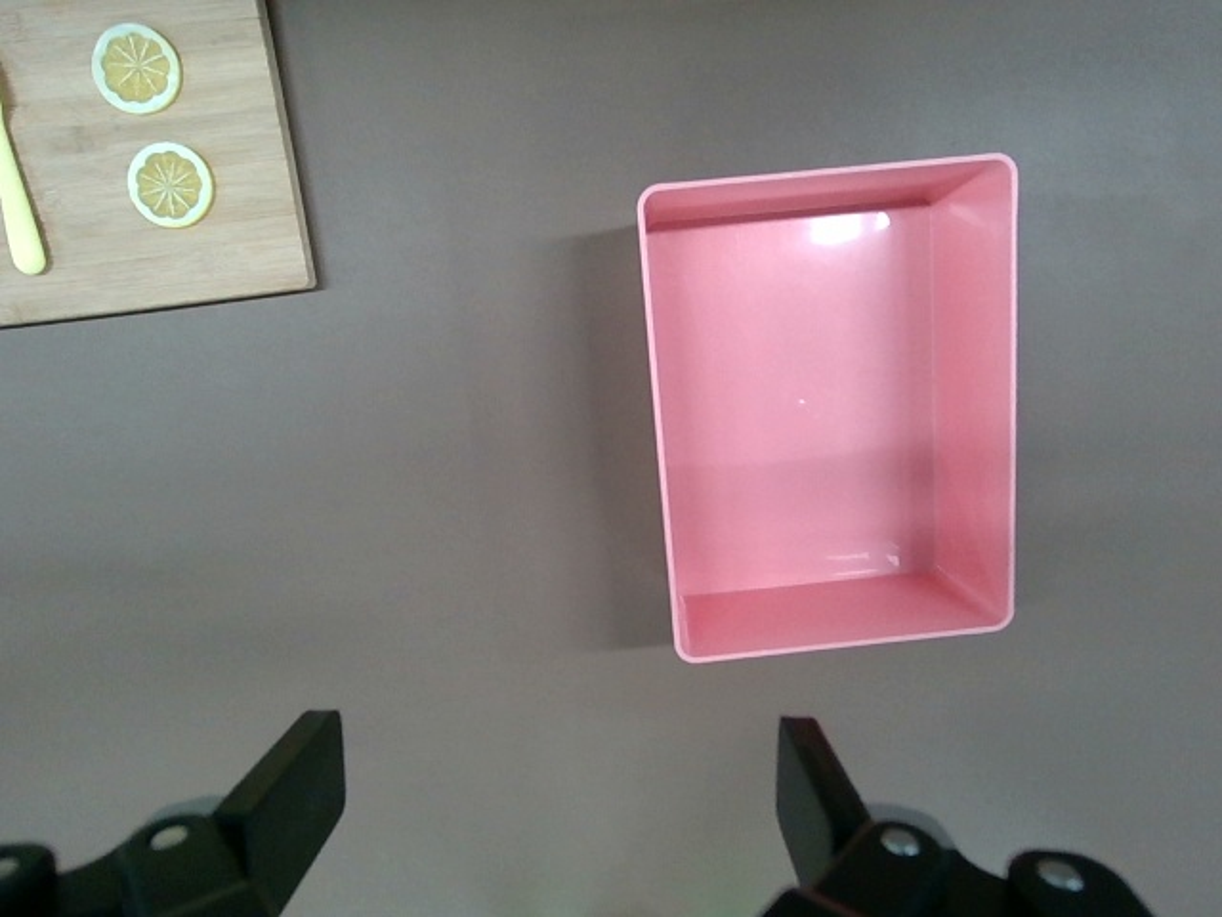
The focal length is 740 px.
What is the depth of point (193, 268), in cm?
54.3
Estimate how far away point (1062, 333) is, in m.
0.578
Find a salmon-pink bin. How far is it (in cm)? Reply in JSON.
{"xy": [833, 306], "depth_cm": 57.1}
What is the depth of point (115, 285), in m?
0.543
